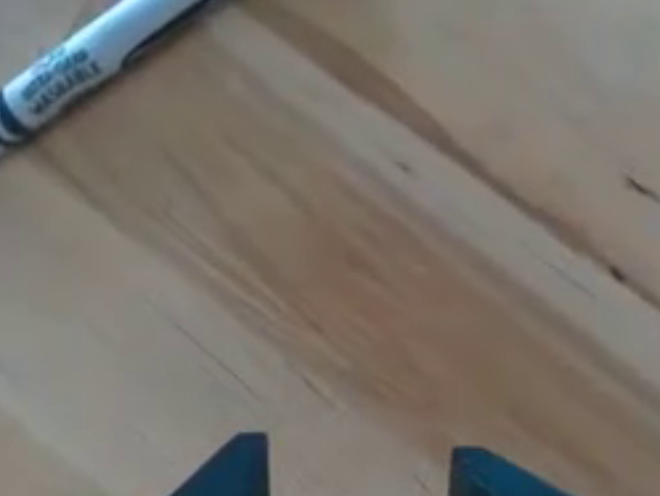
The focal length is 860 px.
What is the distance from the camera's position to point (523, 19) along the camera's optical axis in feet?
0.465

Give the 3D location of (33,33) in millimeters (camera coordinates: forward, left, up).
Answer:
(155, 53, 38)

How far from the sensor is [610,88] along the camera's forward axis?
14.0cm

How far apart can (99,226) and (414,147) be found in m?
0.058

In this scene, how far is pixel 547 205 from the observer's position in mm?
144

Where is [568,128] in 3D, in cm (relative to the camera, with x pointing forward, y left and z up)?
(14.2, -3.8, 1.9)

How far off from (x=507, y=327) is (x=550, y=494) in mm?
60

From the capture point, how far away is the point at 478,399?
14.8cm

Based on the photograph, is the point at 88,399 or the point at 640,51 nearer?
the point at 640,51

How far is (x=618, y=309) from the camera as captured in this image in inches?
5.64

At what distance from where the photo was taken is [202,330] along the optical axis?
0.155m

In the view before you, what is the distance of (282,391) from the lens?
154 mm

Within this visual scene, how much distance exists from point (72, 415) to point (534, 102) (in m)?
0.101

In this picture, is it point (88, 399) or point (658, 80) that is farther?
point (88, 399)

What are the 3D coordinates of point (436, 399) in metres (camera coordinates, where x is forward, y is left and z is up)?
(0.149, -0.019, -0.027)

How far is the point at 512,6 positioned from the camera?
5.58 inches

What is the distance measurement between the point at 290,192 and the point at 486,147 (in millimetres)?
34

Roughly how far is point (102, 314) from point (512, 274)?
0.074m

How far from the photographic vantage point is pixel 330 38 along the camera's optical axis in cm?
14.7
